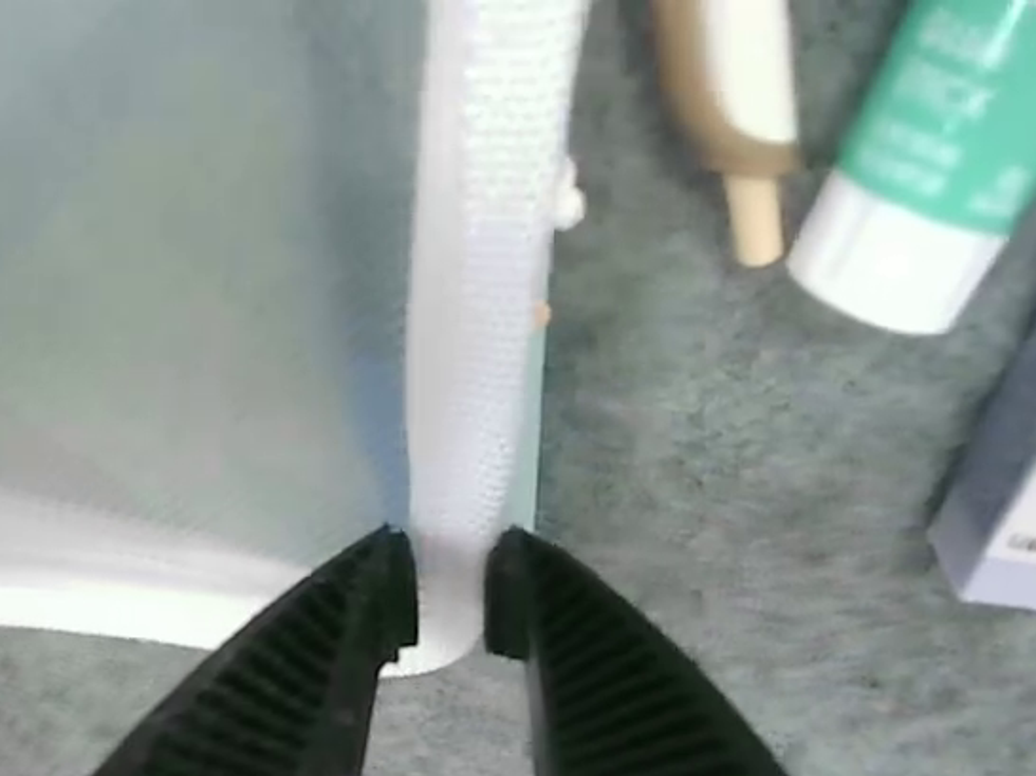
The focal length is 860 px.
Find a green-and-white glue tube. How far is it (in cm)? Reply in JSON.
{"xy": [949, 133], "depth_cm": 9.0}
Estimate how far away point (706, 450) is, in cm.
12.6
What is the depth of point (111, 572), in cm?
15.9
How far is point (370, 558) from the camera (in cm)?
12.4
